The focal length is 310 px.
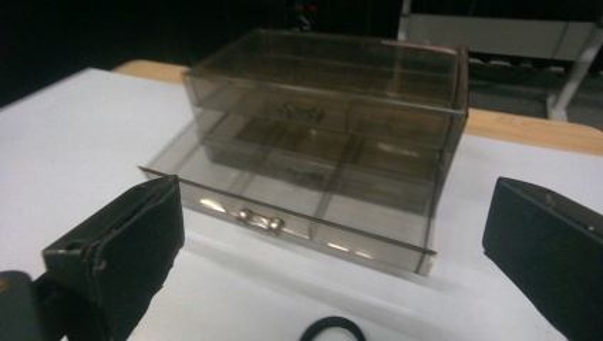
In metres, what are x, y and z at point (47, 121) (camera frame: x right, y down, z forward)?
(-0.365, -0.070, 0.441)

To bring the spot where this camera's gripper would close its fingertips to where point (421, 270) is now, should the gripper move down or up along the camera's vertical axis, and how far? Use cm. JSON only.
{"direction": "down", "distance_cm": 5.6}

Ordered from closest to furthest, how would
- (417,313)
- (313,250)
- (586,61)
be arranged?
(417,313)
(313,250)
(586,61)

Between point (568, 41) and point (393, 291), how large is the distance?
1.715 meters

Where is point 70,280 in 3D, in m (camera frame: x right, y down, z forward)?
(-0.040, 0.019, 0.053)

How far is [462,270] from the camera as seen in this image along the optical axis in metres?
0.229

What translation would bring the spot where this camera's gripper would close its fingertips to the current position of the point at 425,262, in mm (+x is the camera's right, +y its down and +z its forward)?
(65, 48, 70)

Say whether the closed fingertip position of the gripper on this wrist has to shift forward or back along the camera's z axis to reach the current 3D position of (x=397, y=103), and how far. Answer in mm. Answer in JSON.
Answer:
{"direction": "forward", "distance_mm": 101}

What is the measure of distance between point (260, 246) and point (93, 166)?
23.8 centimetres

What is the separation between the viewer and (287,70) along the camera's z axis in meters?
0.365

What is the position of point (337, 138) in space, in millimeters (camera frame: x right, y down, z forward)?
(33, -28, 278)

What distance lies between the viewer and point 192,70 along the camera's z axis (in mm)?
276

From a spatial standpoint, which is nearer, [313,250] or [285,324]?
[285,324]

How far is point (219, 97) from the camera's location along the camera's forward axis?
0.273 metres

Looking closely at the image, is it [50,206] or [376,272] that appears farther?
[50,206]

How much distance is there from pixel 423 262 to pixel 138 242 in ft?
0.539

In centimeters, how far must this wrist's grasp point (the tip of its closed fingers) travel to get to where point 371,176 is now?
20.1

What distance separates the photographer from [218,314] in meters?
0.217

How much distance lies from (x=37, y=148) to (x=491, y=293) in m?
0.513

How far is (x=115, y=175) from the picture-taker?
1.115ft

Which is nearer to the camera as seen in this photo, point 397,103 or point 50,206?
point 397,103

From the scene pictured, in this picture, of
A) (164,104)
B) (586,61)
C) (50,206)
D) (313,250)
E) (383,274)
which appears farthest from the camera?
(586,61)

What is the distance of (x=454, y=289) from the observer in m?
0.219

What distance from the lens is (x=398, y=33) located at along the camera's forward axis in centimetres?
157.9

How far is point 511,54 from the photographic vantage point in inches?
58.84

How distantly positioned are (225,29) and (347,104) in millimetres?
1688
